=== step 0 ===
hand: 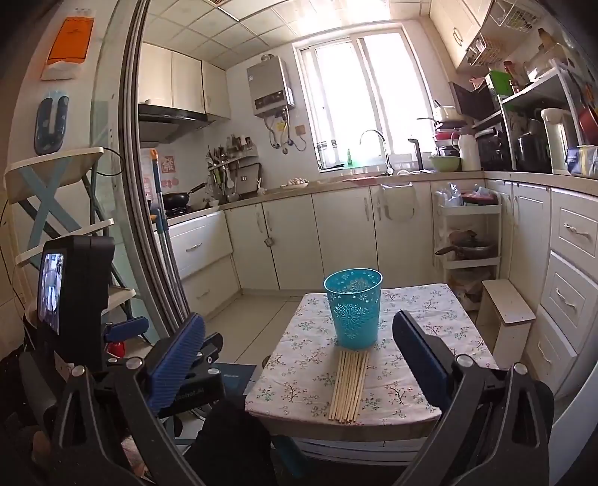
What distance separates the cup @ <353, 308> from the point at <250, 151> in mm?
1905
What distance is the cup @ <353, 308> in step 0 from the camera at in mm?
446
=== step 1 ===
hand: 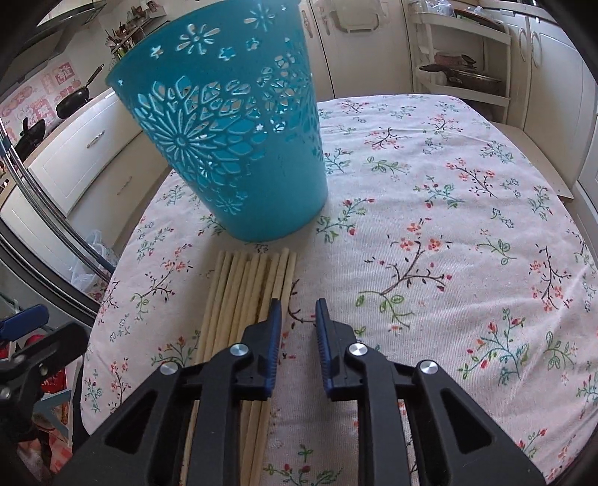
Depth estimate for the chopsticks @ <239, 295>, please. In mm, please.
146
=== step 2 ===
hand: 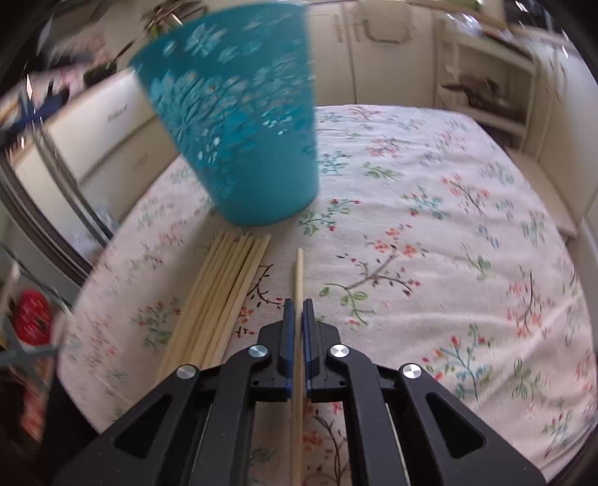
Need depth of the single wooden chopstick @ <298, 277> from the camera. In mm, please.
143
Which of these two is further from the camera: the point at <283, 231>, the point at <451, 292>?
point at <283, 231>
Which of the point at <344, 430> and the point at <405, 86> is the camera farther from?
point at <405, 86>
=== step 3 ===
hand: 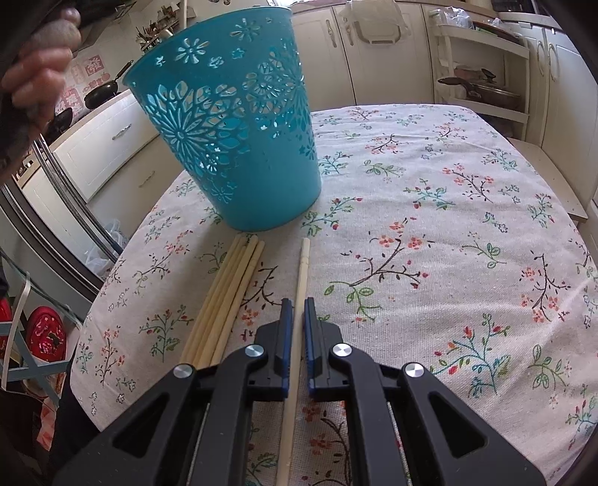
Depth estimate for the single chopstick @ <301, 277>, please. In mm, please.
143
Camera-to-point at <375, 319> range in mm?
113
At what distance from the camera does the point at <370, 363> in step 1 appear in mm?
70
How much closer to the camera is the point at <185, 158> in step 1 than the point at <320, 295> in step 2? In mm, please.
27
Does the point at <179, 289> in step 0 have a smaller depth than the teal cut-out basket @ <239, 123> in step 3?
No
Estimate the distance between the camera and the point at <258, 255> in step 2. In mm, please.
163
